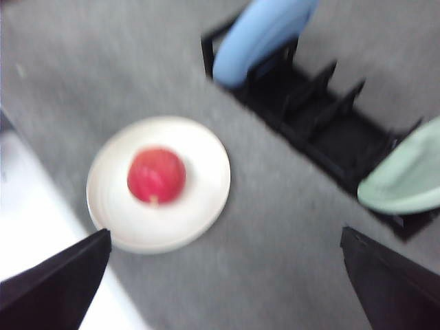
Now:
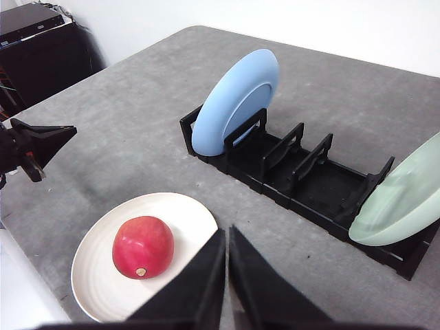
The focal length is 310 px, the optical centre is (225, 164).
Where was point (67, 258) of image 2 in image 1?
[80, 173]
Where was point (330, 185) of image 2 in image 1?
[349, 134]
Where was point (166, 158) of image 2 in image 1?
[182, 77]
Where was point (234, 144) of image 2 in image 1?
[257, 76]
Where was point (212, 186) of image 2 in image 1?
[228, 118]
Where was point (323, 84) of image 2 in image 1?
[366, 9]
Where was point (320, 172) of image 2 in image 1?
[341, 118]
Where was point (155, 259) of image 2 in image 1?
[167, 190]
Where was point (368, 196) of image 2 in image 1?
[386, 155]
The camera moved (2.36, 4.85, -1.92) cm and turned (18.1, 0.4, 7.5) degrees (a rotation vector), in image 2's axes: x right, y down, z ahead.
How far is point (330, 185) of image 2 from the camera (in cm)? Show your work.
Match in image 1: (349, 134)
Lens distortion: small
Corrected for the turn = (349, 134) rotated by (-18.1, -0.4, -7.5) degrees = (349, 217)
Shift in y = 217 - 185 = 32 px
Pixels from centre = 217 - 164 = 53 px
Depth = (focal length · move down - pixels from centre · move ahead) / shift = (310 · 4.85 - 53 · (-1.92)) / 32 = (1503.5 - (-101.76)) / 32 = 1605.26 / 32 = 50.2 cm
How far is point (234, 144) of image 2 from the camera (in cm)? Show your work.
Match in image 1: (257, 76)
Lens distortion: small
Corrected for the turn = (257, 76) rotated by (-18.1, -0.4, -7.5) degrees = (249, 173)
Shift in y = 173 - 144 = 29 px
Pixels from centre = 173 - 164 = 9 px
Depth = (focal length · move down - pixels from centre · move ahead) / shift = (310 · 4.85 - 9 · (-1.92)) / 29 = (1503.5 - (-17.28)) / 29 = 1520.78 / 29 = 52.4 cm
